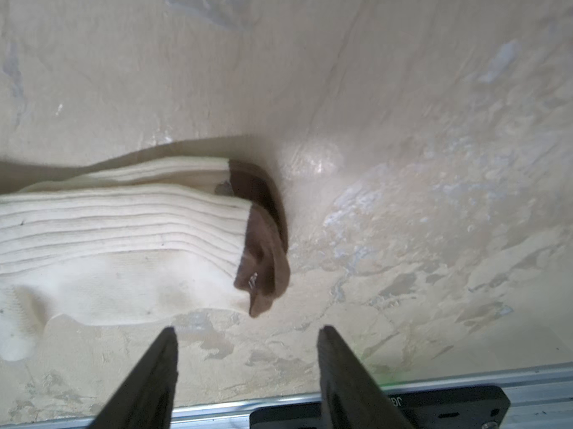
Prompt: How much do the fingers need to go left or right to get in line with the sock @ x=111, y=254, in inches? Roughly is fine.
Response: Estimate: 3 in left.

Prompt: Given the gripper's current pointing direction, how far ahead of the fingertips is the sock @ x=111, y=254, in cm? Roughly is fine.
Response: That'd be 5 cm.

